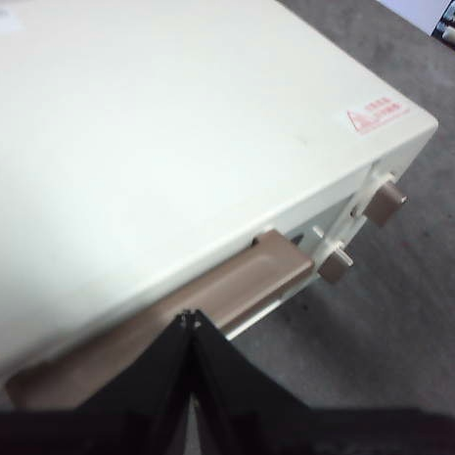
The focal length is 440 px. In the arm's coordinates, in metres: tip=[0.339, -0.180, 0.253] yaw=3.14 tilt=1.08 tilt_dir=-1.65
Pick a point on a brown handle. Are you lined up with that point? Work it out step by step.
Brown handle: pixel (251, 279)
Where the gripper would land, going straight down: (178, 392)
Gap right in the picture: about 0.034 m
Gap up in the picture: about 0.056 m
Picture right, in the arm's axes = (cos(yaw), sin(yaw)) = (cos(3.14), sin(3.14)) = (-1.000, 0.002)
Picture up, in the arm's axes = (-sin(yaw), cos(yaw)) = (-0.002, -1.000)
Move = gap right * picture right + gap up * picture up = 0.034 * (-1.000, 0.002) + 0.056 * (-0.002, -1.000) = (-0.034, -0.056) m
Target = tip + move = (0.339, -0.180) + (-0.034, -0.056) = (0.305, -0.236) m
Length of the move = sqrt((-0.034)^2 + (-0.056)^2) = 0.066 m
Lined up (within 0.02 m)? 0.066 >= 0.02, so no
